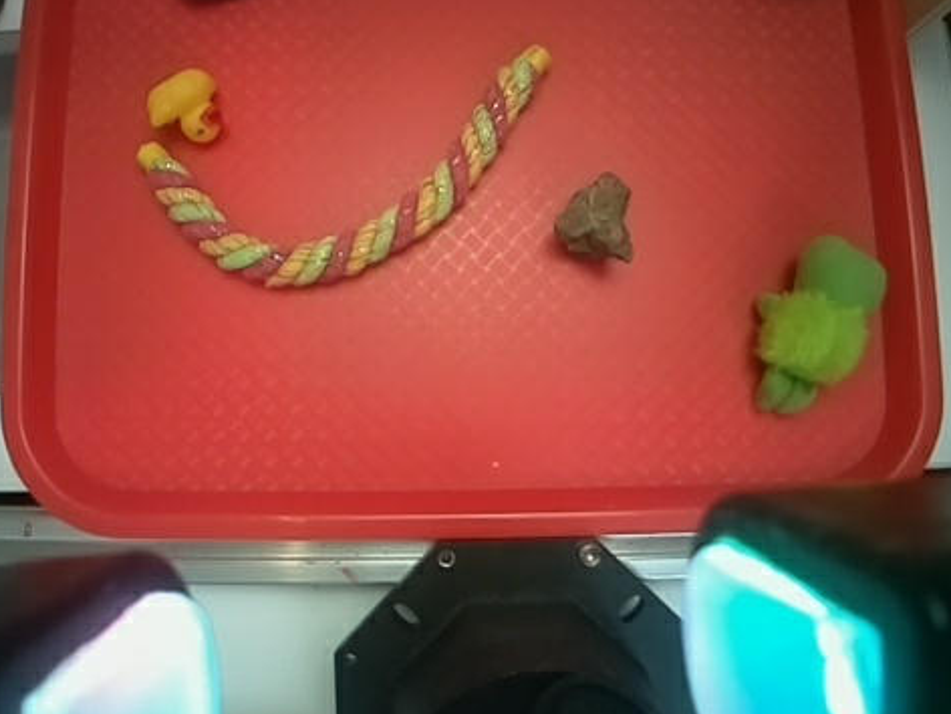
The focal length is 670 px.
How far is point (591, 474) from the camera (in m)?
0.28
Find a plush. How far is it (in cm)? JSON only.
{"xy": [812, 323], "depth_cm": 26.5}
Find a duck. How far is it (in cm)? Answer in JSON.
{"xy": [186, 105], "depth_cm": 27.6}
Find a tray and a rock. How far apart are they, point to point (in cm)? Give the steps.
Tray: pixel (446, 452), depth ≈ 28.0 cm
Rock: pixel (599, 216), depth ≈ 26.9 cm
Gap across the image ≈ 11.5 cm
Depth gap = 28.0 − 26.9 = 1.1 cm
Total distance = √(gap across the image² + depth gap²) = √(11.5² + 1.1²) = 11.6 cm
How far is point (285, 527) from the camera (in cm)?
26.4
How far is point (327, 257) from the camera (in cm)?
27.9
